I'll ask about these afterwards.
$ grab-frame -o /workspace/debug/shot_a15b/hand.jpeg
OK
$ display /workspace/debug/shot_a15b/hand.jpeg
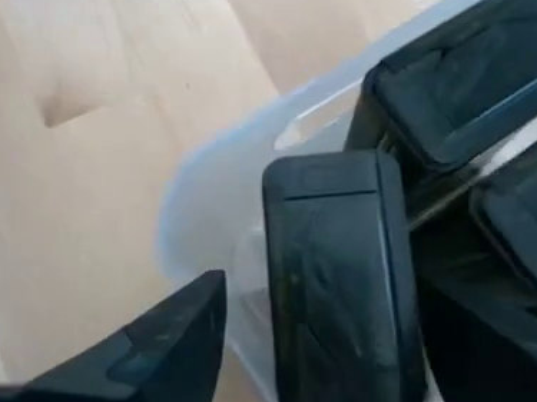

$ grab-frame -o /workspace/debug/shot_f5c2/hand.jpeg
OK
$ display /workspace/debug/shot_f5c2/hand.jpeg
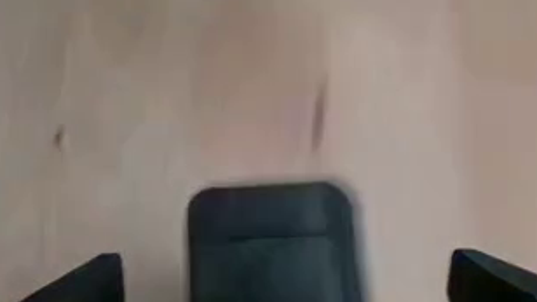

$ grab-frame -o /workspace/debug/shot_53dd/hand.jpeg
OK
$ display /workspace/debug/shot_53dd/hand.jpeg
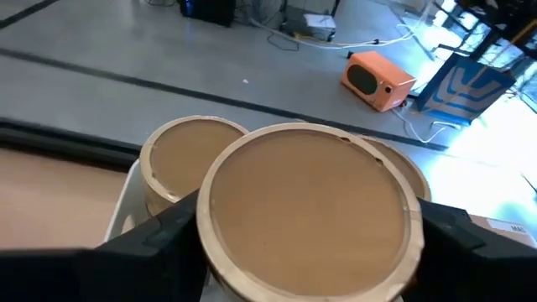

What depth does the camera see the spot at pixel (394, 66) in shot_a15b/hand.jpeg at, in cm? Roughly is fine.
About 11 cm.
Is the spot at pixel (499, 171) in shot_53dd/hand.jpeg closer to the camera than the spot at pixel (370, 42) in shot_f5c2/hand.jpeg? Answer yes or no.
No.
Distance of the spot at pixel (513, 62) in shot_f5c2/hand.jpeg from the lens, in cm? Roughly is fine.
About 21 cm.
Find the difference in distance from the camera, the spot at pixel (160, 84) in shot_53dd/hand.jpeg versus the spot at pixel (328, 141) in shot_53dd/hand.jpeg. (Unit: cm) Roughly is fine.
About 163 cm.
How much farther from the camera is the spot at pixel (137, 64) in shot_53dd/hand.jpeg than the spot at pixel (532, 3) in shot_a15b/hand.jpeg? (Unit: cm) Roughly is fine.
171 cm.
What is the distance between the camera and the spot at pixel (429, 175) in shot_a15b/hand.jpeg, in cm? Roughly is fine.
About 11 cm.
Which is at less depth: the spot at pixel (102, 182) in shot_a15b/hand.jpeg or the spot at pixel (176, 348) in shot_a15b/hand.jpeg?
The spot at pixel (176, 348) in shot_a15b/hand.jpeg.
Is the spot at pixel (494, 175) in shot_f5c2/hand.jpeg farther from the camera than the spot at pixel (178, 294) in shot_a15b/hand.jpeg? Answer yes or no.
Yes.
